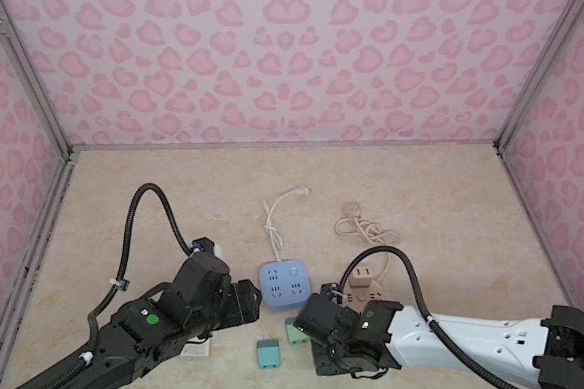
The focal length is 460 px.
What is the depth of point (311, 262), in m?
1.007
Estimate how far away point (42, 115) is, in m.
1.156
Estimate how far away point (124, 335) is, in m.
0.550
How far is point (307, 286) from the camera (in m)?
0.940
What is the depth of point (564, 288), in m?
1.012
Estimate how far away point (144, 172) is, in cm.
119.5
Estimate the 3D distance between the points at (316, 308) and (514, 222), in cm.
65.8
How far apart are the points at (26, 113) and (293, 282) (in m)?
0.751
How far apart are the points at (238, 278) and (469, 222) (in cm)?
55.6
